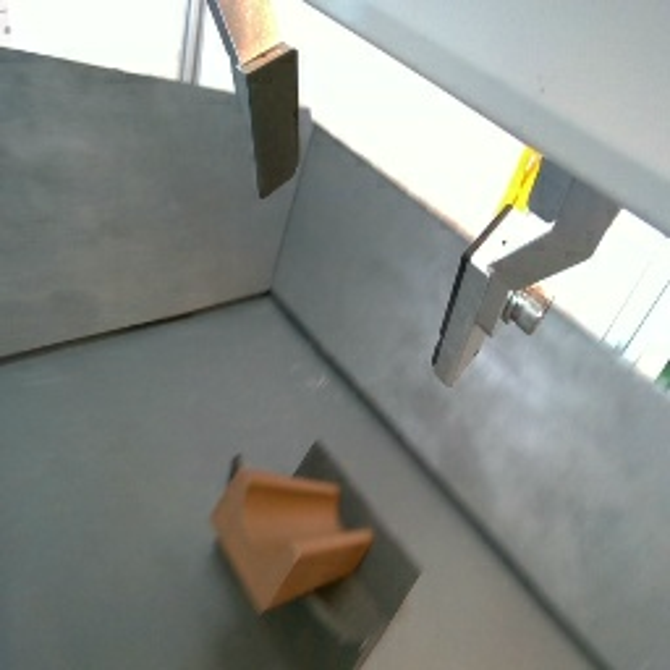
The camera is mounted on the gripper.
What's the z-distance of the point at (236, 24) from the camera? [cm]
12.2
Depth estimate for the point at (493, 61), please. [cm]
6.7
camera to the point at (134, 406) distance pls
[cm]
37.2
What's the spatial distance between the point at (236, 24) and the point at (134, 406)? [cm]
31.4
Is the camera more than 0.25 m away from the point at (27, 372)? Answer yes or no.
yes
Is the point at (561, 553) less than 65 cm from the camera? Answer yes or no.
yes
